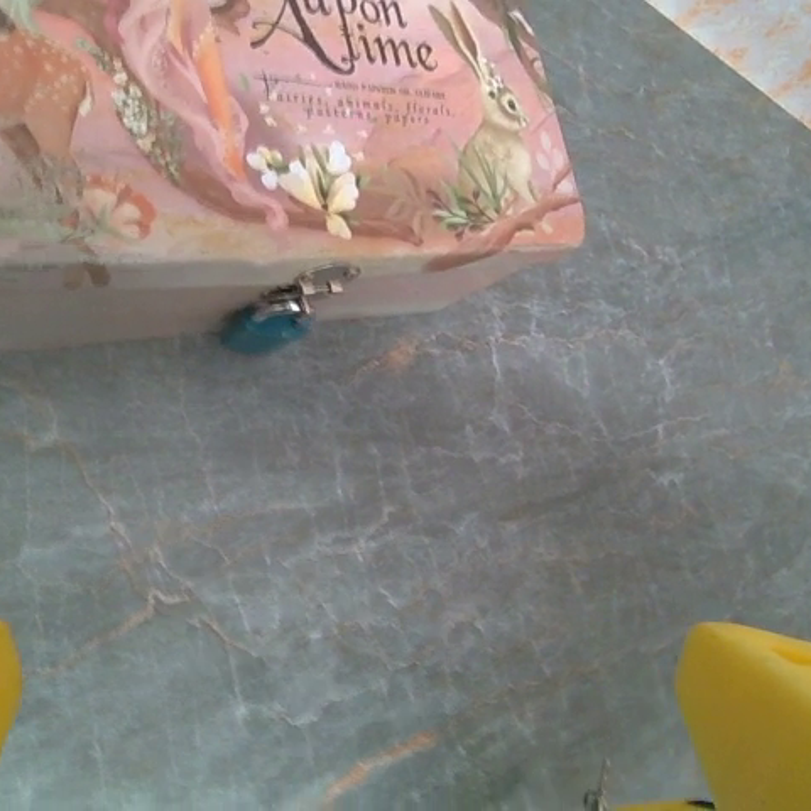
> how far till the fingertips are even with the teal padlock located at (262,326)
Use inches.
About 6.0 inches along the axis.
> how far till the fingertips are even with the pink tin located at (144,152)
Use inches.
About 4.5 inches along the axis.
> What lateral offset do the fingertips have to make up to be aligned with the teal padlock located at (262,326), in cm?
It comes to 3.0 centimetres to the left.
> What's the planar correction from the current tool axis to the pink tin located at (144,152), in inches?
Move the gripper 2.1 inches to the left and 2.2 inches up.
